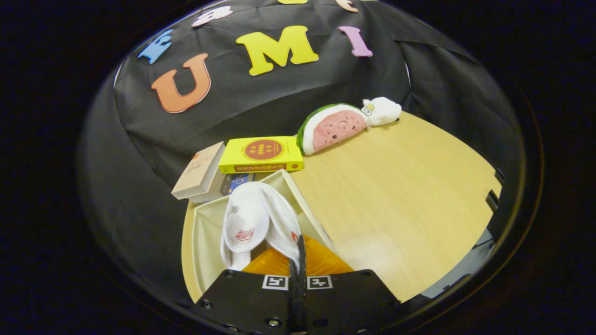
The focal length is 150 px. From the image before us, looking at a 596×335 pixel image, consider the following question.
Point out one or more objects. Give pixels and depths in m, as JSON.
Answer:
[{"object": "storage box", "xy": [204, 232], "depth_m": 0.208}]

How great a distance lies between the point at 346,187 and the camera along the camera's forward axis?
1.258ft

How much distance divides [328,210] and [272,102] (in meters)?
0.586

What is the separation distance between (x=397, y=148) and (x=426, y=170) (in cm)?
15.0

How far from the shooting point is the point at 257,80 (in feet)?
1.768

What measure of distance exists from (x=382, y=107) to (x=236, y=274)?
2.273 ft

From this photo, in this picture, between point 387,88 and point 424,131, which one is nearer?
point 424,131

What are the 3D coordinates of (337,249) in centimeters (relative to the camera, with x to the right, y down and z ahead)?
(7.0, 18.1, 25.3)

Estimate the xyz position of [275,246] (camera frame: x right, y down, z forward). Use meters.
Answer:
(-0.022, 0.072, 0.106)

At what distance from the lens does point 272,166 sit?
0.444m

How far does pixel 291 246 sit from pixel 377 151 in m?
0.465

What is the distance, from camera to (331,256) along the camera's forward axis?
0.311 ft

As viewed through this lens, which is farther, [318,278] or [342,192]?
[342,192]

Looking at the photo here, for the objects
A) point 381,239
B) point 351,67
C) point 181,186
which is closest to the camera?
point 381,239

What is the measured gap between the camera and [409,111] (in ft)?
2.931

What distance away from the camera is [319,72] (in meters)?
0.595

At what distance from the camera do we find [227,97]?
0.537m

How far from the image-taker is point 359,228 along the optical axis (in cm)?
27.6
